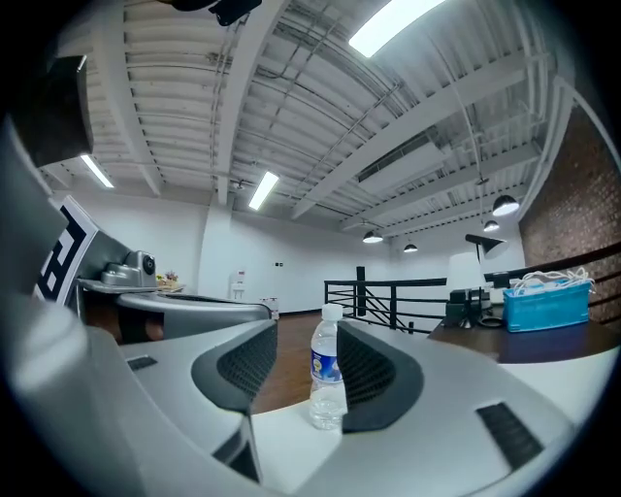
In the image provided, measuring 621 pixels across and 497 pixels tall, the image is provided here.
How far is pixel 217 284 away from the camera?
268.8cm

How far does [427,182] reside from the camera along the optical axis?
2426 millimetres

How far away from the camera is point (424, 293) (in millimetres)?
4005

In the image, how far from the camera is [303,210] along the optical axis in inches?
131.88

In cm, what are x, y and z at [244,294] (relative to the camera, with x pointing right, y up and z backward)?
(-146.7, -105.3, -301.0)

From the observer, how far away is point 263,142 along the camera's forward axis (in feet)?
5.93

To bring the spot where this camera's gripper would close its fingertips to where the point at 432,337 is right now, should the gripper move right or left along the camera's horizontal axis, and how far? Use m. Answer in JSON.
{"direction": "right", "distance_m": 0.535}

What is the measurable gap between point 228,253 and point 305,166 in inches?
91.52

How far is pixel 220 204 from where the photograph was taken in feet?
9.64

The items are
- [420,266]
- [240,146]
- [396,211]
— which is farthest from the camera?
[420,266]

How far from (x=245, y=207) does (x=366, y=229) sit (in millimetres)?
4078

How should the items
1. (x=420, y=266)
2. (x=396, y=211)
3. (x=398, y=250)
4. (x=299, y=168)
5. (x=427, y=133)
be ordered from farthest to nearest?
(x=398, y=250) → (x=420, y=266) → (x=396, y=211) → (x=299, y=168) → (x=427, y=133)

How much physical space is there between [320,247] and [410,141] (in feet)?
10.57

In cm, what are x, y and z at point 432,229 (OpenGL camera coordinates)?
(418.8, 60.4, -417.7)

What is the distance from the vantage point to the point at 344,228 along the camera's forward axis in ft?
14.42

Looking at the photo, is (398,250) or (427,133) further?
(398,250)

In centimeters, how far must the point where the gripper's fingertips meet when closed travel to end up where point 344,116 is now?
215.4

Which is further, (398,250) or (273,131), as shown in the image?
(398,250)

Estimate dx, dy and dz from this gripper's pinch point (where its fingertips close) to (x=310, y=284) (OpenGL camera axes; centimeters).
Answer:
(2.5, -96.3, -376.3)

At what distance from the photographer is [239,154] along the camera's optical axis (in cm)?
200.1

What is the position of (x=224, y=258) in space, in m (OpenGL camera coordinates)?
(-1.809, -0.245, -2.843)

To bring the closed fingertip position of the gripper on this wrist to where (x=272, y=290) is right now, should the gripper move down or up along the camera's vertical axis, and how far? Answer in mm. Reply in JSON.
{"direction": "down", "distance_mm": 985}

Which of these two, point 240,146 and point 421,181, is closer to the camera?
point 240,146

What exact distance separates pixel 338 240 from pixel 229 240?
120.39 inches

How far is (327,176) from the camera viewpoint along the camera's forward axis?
249.7 centimetres

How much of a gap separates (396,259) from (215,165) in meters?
6.14

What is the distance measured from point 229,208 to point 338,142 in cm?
260.2
